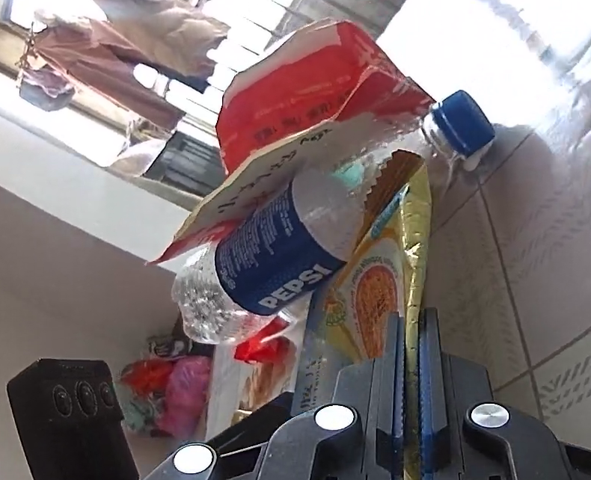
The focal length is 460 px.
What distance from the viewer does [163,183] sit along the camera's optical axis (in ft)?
5.493

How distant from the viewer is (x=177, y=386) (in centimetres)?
137.3

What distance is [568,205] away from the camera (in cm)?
15.7

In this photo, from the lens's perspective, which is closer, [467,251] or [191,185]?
[467,251]

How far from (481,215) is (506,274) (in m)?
0.043

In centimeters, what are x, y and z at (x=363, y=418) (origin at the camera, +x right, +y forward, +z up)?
(1.2, 8.7, -3.6)

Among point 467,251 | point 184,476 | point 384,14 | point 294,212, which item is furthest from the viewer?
point 384,14

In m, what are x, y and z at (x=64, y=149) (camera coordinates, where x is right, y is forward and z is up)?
(-0.850, 1.490, 0.297)

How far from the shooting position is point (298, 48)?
0.294 meters

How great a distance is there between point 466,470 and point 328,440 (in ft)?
0.082

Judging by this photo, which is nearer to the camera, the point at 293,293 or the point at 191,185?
the point at 293,293

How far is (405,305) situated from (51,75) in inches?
95.70

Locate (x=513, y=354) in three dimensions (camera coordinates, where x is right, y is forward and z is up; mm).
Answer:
(82, 159, -45)

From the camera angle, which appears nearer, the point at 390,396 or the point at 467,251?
the point at 390,396

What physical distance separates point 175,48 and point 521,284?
188.5cm

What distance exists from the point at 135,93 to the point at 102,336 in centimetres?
105.9

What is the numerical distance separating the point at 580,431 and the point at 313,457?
0.321 ft

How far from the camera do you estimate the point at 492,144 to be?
223 millimetres

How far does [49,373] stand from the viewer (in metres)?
0.217

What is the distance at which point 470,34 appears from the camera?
0.975 ft

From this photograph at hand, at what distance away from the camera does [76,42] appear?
1894 mm

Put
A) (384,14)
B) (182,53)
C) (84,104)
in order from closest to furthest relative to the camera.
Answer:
(182,53)
(384,14)
(84,104)

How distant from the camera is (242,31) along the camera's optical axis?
2.309 metres
